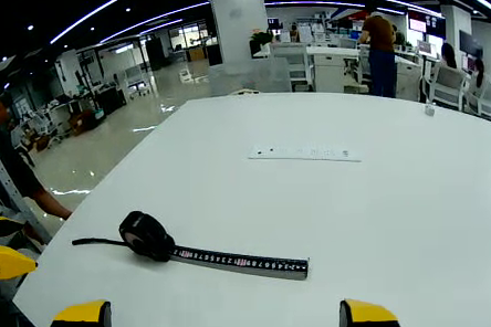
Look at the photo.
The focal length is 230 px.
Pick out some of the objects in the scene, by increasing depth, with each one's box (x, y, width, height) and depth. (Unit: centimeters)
1. small black round object: [119, 211, 56, 51]; 35.7 cm
2. black tape measure: [72, 211, 237, 68]; 35.7 cm
3. small white object: [249, 145, 113, 17]; 61.9 cm
4. white office chair: [357, 48, 15, 37]; 262.0 cm
5. white office chair: [271, 43, 42, 43]; 263.9 cm

